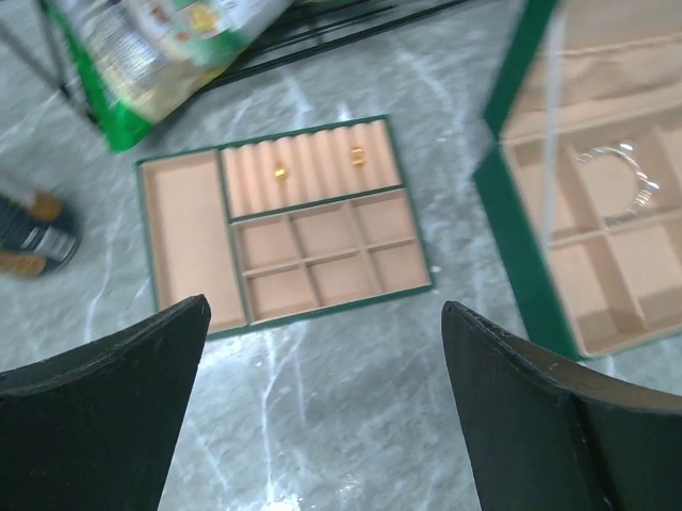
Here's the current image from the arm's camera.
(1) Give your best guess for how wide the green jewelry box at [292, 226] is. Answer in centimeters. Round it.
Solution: 15 cm.
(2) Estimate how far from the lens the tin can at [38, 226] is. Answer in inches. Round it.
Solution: 12 in.
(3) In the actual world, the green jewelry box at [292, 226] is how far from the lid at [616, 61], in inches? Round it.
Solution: 11 in.
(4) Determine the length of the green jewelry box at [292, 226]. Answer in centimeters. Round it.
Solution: 22 cm.
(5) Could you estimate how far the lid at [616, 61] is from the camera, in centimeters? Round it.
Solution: 30 cm.
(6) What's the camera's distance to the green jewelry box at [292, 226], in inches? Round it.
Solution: 14 in.
